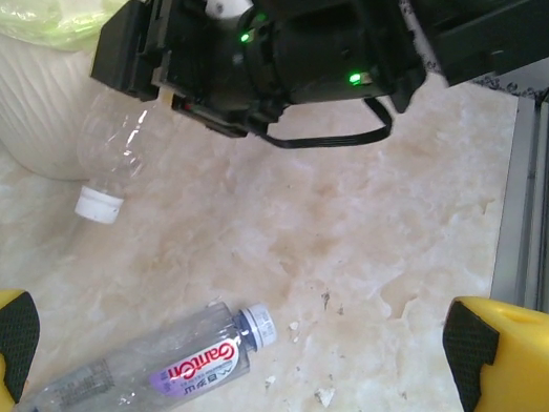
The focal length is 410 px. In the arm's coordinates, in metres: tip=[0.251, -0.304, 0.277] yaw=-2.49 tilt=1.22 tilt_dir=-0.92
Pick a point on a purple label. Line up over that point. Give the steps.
Purple label: pixel (170, 370)
Going straight down, the gripper lands: below the image
Offset right in the image ≈ -0.046 m
Offset up in the image ≈ 0.052 m
Image right, in the arm's axes = (cos(yaw), sin(yaw)) = (cos(-2.49), sin(-2.49)) = (-0.795, -0.606)
Image up, in the arm's axes = (-sin(yaw), cos(yaw)) = (0.606, -0.795)
Move = offset right × image right + offset up × image up = -0.046 × (-0.795, -0.606) + 0.052 × (0.606, -0.795) = (0.068, -0.013) m
New position = tip + move = (0.251, -0.304) + (0.068, -0.013) = (0.319, -0.317) m
Length of the move = √(0.068² + (-0.013)²) = 0.069 m
Lined up to begin with (within 0.02 m)? 0.069 ≥ 0.02, so no
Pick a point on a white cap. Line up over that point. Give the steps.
White cap: pixel (99, 206)
Going straight down, the gripper lands: below the image
Offset right in the image ≈ -0.105 m
Offset up in the image ≈ 0.151 m
Image right, in the arm's axes = (cos(yaw), sin(yaw)) = (cos(-2.49), sin(-2.49)) = (-0.795, -0.606)
Image up, in the arm's axes = (-sin(yaw), cos(yaw)) = (0.606, -0.795)
Move = offset right × image right + offset up × image up = -0.105 × (-0.795, -0.606) + 0.151 × (0.606, -0.795) = (0.175, -0.056) m
New position = tip + move = (0.251, -0.304) + (0.175, -0.056) = (0.426, -0.360) m
Length of the move = √(0.175² + (-0.056)²) = 0.184 m
Lined up to begin with (within 0.02 m)? 0.184 ≥ 0.02, so no
